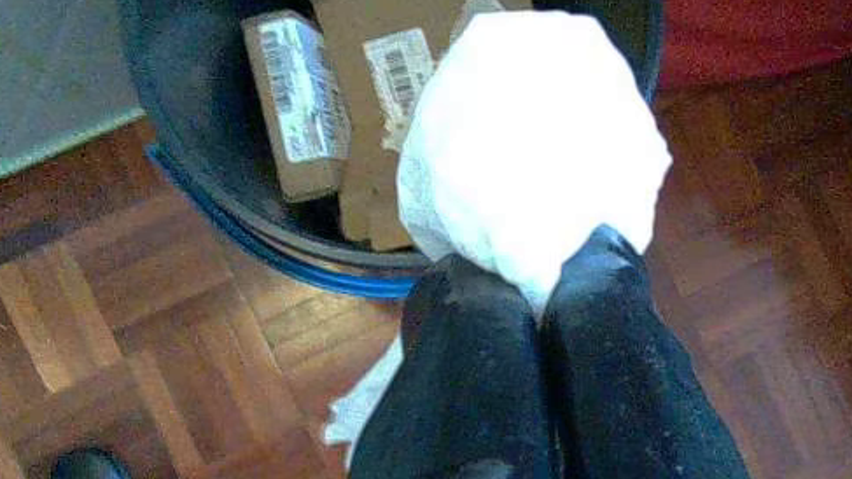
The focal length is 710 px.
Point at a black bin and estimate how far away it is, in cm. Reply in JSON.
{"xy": [210, 203], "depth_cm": 42.5}
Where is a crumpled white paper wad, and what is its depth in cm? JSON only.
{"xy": [532, 151], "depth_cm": 8.1}
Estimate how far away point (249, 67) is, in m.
0.523
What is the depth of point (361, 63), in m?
0.522
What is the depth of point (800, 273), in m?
0.727
